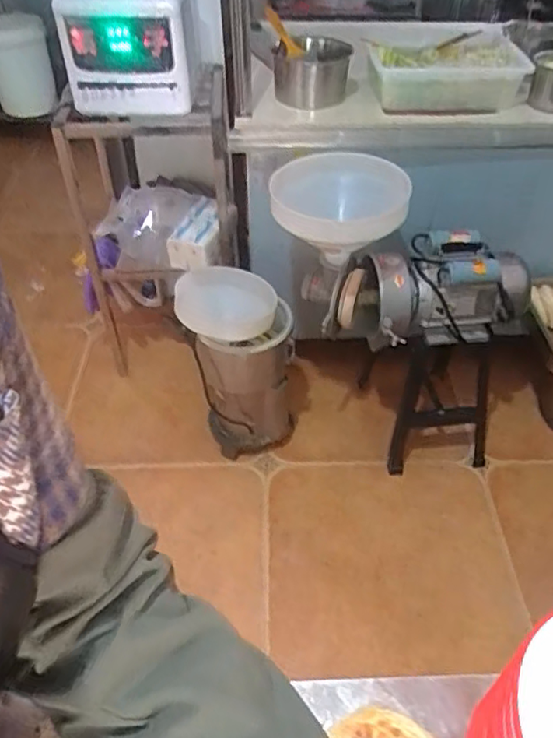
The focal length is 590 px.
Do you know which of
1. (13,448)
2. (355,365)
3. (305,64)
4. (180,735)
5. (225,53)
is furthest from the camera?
(355,365)

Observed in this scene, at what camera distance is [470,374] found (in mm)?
1925

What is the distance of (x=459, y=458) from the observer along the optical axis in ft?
5.496

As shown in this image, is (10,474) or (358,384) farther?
(358,384)

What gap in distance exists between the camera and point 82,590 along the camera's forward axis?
1.087 feet

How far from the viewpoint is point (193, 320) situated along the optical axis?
1386 millimetres

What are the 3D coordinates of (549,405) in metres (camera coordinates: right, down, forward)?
(0.825, 0.112, 1.765)

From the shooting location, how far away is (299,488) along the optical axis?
1650 mm

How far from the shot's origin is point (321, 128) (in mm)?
1391

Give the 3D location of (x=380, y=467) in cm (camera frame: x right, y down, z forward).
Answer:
(29.8, 28.2, 167.8)

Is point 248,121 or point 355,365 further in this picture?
point 355,365

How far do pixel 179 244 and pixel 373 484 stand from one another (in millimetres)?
850

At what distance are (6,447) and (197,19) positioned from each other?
4.944 feet

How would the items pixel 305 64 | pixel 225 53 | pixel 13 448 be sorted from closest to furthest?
1. pixel 13 448
2. pixel 305 64
3. pixel 225 53

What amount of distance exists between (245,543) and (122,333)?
0.858m

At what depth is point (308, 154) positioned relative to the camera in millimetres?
1363

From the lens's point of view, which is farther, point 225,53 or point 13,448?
point 225,53

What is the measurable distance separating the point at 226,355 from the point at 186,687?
1089 millimetres

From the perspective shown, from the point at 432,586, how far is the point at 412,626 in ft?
0.381

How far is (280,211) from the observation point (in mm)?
1207

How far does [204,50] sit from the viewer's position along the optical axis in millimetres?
1504

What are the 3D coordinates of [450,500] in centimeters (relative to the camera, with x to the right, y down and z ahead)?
(47.4, 35.7, 159.3)

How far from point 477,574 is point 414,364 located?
62.9 cm
